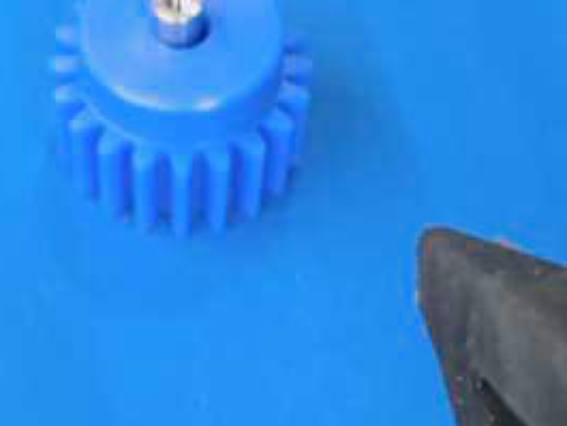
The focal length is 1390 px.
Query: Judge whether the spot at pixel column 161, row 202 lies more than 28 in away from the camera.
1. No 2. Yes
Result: 1. No
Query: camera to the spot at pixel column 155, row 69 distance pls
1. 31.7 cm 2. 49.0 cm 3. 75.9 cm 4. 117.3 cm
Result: 1. 31.7 cm
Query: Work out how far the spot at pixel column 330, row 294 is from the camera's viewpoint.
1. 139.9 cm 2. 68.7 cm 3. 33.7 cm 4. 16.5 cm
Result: 3. 33.7 cm
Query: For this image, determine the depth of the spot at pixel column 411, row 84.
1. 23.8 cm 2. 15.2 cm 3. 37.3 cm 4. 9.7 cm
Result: 3. 37.3 cm
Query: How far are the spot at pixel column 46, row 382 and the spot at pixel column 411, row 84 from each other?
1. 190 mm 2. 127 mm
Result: 2. 127 mm
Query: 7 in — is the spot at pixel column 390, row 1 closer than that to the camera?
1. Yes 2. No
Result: 2. No
